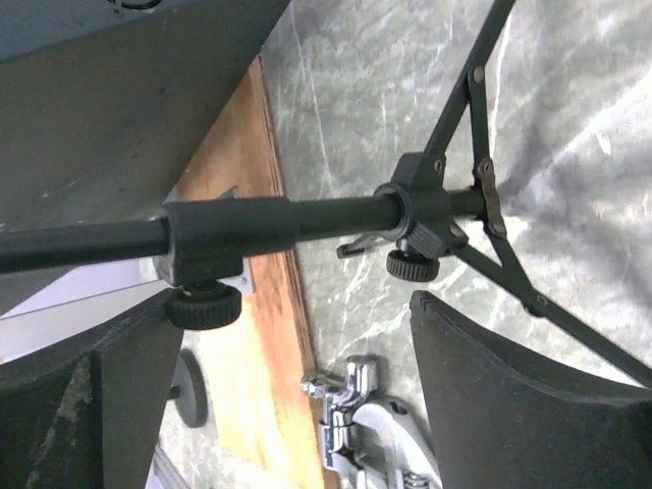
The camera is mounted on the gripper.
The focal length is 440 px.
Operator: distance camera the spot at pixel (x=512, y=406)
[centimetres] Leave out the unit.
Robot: 7
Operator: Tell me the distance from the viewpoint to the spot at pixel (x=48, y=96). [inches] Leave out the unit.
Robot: 8
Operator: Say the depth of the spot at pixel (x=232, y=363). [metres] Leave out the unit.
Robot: 0.46
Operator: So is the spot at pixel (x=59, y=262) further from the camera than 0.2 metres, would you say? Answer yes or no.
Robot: no
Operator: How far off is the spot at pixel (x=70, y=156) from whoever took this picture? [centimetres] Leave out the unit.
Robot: 27
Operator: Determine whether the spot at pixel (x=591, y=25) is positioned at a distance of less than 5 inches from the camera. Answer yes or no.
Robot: no
